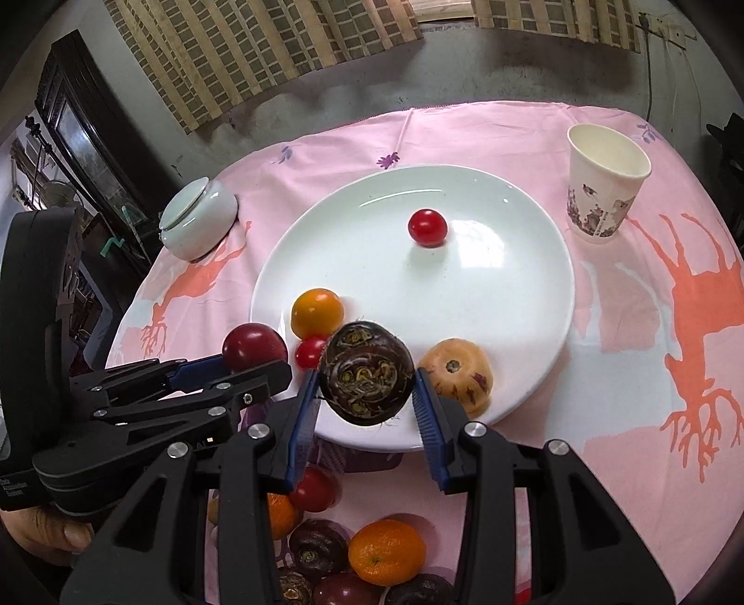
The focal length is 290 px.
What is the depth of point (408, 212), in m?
0.264
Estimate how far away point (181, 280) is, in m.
0.375
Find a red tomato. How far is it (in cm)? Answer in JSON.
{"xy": [427, 225], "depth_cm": 22.1}
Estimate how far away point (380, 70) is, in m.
0.647
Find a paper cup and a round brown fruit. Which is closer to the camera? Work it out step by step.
Paper cup: at (593, 192), depth ≈ 14.7 cm
Round brown fruit: at (365, 370), depth ≈ 10.8 cm
Depths: 10.8 < 14.7
Answer: round brown fruit
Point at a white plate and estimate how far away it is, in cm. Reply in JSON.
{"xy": [497, 286], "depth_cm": 19.8}
